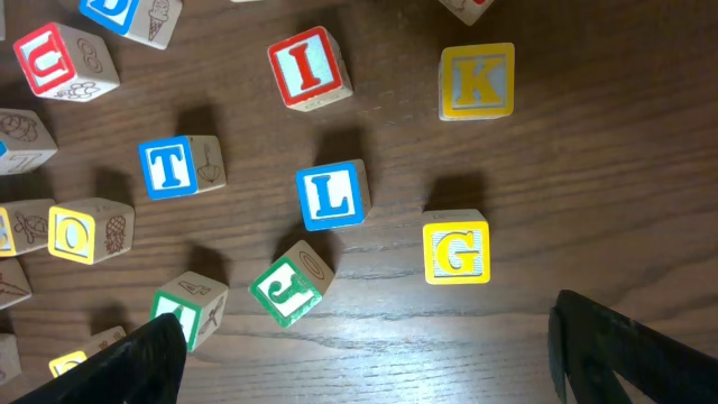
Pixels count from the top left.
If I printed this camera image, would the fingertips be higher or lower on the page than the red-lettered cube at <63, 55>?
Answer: lower
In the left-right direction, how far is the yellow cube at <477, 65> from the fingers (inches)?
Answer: 2.0 to the right
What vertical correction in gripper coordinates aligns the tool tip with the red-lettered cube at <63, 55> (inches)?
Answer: 2.4 up
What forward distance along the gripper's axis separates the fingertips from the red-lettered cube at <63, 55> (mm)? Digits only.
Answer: 130
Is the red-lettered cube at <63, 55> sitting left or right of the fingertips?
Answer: left
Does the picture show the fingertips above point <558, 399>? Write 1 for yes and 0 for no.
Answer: 1
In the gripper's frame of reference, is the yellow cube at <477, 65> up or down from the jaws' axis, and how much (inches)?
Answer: 2.3 up
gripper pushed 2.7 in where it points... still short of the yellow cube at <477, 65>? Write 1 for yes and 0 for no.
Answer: 1
